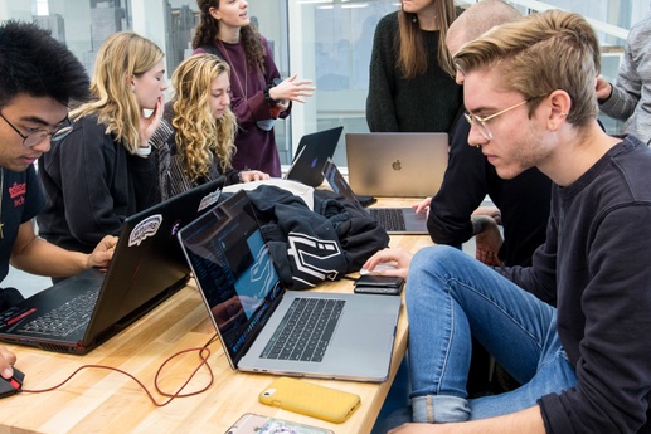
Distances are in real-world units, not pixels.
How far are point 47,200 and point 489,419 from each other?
1530mm

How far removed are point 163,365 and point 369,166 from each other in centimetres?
143

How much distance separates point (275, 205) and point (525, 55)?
2.47 ft

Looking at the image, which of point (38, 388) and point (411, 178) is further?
point (411, 178)

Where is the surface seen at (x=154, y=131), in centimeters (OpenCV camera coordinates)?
(-57, -28, 220)

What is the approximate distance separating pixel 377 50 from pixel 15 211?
1.56m

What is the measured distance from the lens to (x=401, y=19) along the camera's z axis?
2551 millimetres

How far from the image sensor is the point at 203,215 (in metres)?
1.19

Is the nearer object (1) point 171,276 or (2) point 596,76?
(2) point 596,76

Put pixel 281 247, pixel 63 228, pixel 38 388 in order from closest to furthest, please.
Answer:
pixel 38 388 → pixel 281 247 → pixel 63 228

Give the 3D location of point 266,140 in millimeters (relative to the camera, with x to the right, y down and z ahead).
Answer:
(-254, -330, 2844)

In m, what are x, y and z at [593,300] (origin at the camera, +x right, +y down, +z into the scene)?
(0.40, 0.12, 1.02)

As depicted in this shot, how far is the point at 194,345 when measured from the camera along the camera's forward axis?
1.23 meters

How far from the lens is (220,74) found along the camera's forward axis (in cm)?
232

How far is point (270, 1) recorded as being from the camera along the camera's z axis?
459 centimetres

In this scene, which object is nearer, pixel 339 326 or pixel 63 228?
pixel 339 326

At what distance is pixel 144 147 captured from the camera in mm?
2120

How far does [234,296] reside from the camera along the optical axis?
1.19m

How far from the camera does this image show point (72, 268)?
1.71 metres

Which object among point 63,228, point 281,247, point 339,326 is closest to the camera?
point 339,326

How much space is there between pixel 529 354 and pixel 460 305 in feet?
0.69

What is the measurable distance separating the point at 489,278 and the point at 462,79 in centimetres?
44

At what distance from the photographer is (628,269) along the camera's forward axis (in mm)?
967
